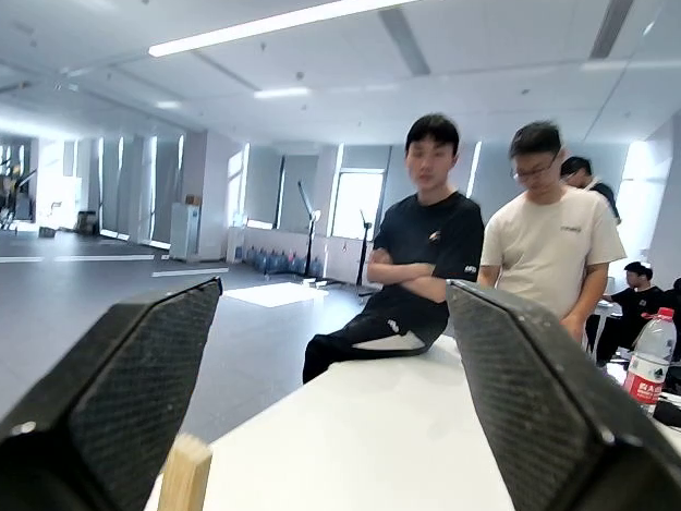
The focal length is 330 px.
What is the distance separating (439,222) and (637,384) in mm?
724

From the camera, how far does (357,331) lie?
43.67 inches

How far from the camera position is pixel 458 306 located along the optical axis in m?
0.091

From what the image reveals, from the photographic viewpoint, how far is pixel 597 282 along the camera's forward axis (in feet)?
4.226

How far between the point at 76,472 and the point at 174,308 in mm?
34

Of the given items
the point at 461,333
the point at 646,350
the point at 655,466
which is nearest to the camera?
the point at 655,466

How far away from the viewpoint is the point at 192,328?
8.3 centimetres

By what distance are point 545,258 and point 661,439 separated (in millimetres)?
1495

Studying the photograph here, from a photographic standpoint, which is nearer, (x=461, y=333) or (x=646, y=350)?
(x=461, y=333)

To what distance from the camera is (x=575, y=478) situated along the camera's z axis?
0.047 meters

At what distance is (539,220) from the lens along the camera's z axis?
4.382 ft

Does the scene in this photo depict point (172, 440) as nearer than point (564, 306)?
Yes

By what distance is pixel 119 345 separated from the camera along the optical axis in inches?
2.30

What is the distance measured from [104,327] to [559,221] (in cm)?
154.7

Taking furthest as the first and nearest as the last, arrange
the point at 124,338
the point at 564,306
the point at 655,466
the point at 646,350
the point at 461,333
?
the point at 564,306
the point at 646,350
the point at 461,333
the point at 124,338
the point at 655,466

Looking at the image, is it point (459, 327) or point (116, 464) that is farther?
point (459, 327)

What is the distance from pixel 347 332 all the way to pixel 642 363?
0.826 metres

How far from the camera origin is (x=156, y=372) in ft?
0.219

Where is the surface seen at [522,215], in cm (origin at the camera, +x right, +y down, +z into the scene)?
(74.9, -16.4, 137.1)

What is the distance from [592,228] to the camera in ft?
4.199

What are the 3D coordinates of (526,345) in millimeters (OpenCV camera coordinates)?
(34, 17, 60)

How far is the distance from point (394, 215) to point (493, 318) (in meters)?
1.269

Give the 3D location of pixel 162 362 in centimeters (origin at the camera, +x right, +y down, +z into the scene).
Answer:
(-3.8, 2.3, 6.9)
